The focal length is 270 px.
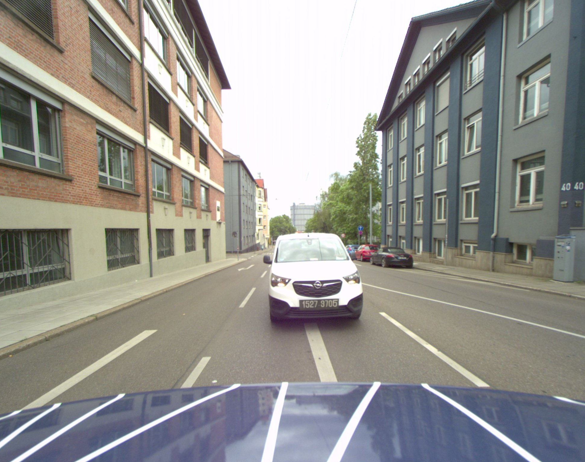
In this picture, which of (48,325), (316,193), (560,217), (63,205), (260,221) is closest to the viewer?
(48,325)

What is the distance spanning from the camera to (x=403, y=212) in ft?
83.5

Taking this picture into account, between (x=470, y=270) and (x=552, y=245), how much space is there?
4.68 metres

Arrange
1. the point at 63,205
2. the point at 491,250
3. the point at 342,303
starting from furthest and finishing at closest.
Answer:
the point at 491,250 > the point at 63,205 > the point at 342,303

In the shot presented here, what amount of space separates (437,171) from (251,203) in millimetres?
36364

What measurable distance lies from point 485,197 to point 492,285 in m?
5.65

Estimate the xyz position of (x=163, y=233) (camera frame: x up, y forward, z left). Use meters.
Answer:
(-0.16, 14.59, 7.04)

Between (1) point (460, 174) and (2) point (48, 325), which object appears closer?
(2) point (48, 325)

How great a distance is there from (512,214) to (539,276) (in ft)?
10.2

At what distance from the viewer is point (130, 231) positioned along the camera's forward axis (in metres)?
11.3

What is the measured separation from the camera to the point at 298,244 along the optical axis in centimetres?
617

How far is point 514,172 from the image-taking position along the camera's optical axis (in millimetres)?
13000

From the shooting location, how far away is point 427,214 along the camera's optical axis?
66.9 feet

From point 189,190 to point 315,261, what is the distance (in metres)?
14.8

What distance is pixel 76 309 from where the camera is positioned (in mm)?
6922

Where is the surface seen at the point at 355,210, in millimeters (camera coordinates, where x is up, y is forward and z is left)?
(3017, 42381, -9545)

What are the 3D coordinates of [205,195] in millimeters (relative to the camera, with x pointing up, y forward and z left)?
(2926, 22719, 7306)

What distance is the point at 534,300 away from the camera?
8.12m

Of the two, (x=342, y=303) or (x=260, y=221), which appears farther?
(x=260, y=221)

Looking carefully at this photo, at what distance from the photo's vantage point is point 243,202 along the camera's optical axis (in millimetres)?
41936

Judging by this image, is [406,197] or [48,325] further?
[406,197]

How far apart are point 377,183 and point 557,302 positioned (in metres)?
33.5

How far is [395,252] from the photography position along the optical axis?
57.8ft
